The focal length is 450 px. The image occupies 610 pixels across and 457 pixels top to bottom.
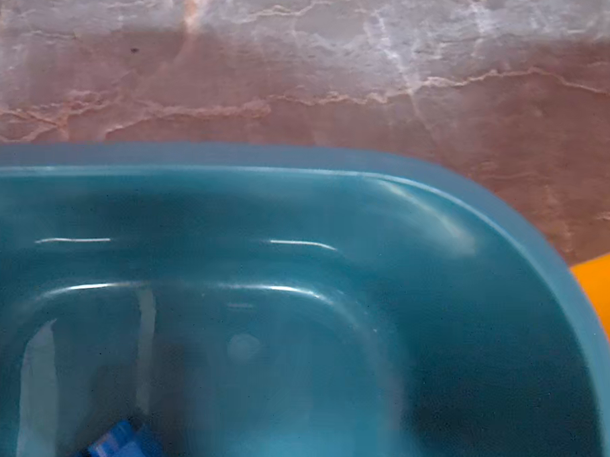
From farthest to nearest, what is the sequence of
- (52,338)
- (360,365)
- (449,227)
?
(360,365) > (52,338) > (449,227)

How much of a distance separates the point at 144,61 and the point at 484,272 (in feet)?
0.41

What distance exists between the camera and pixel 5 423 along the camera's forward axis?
4.55 inches

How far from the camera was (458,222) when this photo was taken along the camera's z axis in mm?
100

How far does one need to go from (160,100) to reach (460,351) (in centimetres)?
11.9

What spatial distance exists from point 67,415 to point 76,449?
0.034 feet

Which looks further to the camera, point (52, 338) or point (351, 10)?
point (351, 10)

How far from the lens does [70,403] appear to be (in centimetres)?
12.2

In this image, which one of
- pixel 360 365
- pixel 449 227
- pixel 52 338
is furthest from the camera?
pixel 360 365

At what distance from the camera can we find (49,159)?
0.263ft

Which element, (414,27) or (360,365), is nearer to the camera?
(360,365)

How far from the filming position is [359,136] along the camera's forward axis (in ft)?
0.56

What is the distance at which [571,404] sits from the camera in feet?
0.32

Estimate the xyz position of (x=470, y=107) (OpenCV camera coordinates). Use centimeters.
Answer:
(5.5, -3.8, 18.5)

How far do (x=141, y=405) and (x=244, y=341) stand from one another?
37mm

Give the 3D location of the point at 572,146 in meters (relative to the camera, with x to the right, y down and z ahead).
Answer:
(0.090, -0.025, 0.190)

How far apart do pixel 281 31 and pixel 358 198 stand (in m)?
0.10

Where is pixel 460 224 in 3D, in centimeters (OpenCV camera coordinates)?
(2.9, 0.0, 10.0)

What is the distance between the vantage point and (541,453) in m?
0.10

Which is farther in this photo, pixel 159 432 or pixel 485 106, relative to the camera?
pixel 485 106

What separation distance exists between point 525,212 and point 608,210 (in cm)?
2.9

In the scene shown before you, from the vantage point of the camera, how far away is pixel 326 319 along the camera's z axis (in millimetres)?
147

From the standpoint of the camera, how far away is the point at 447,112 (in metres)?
0.18
